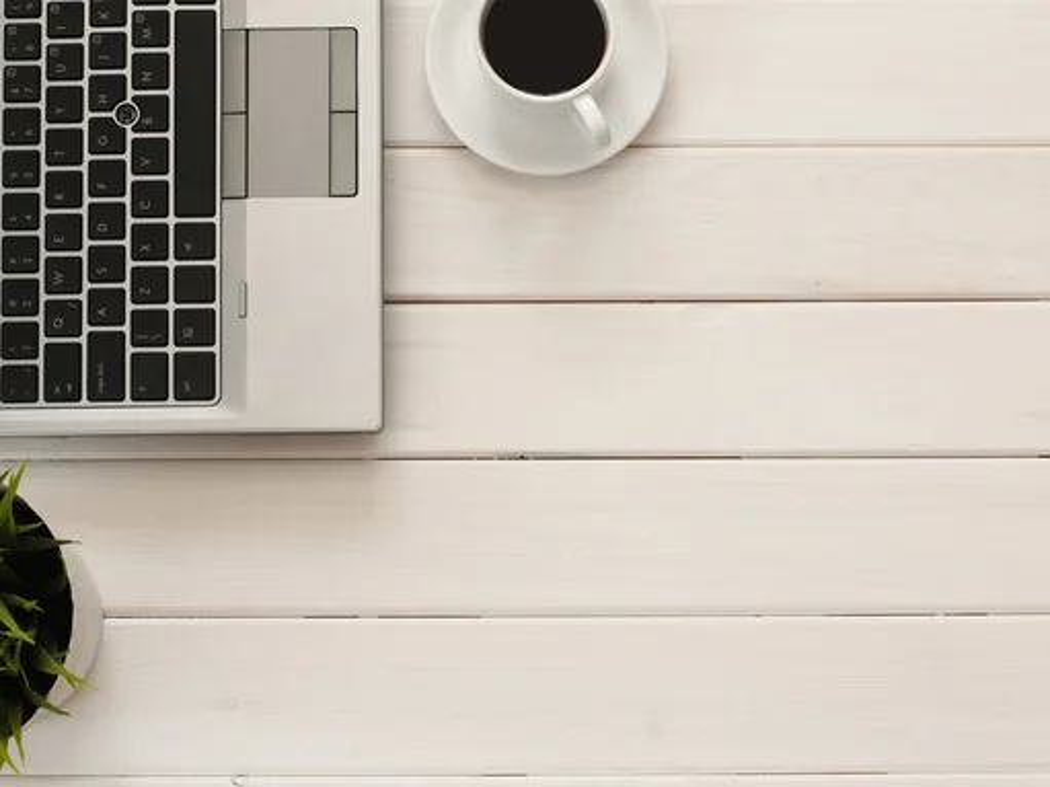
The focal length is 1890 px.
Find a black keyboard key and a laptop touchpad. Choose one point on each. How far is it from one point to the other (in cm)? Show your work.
Black keyboard key: pixel (196, 114), depth ≈ 84.3 cm
Laptop touchpad: pixel (294, 114), depth ≈ 84.8 cm
Difference in the image plane ≈ 4.3 cm
Depth difference = 84.8 - 84.3 = 0.5 cm
Total distance = √(difference in the image plane² + depth difference²) = √(4.3² + 0.5²) = 4.3 cm
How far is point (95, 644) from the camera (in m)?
0.857
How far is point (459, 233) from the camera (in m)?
0.870
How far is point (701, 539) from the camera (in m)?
0.868
